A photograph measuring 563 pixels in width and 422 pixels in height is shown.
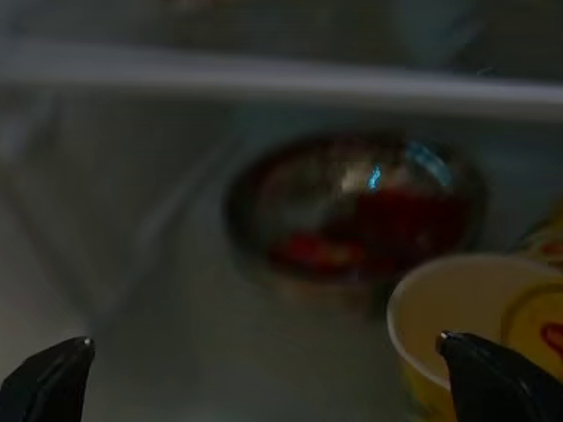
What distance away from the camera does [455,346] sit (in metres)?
0.11

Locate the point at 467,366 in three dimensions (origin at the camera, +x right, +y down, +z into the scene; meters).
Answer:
(0.031, 0.026, 0.102)

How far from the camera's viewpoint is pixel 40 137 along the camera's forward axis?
355mm

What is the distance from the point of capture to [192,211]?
1.640 ft

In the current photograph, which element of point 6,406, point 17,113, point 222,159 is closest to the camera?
point 6,406

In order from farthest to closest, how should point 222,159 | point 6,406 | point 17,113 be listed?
point 222,159, point 17,113, point 6,406

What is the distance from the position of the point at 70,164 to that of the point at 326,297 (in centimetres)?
18.9

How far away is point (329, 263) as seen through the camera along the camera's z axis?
1.302 ft

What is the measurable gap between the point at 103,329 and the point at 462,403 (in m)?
0.37

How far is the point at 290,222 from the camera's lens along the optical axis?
42.0 cm

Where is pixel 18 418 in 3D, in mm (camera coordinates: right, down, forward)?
(-36, 28, 75)

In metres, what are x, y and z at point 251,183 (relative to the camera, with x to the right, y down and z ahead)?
(-0.023, -0.020, 0.427)

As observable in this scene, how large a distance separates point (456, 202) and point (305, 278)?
0.12 metres

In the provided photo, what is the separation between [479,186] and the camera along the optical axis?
411mm

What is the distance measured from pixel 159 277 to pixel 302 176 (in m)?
0.14

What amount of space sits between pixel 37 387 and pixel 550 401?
0.07m

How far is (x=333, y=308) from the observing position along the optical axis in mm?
392

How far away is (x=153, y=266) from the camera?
1.542 ft

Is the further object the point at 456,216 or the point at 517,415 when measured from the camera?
the point at 456,216

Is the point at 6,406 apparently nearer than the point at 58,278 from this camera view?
Yes

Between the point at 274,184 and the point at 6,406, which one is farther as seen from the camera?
the point at 274,184

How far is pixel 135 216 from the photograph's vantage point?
446mm

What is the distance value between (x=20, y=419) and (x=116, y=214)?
0.36 metres
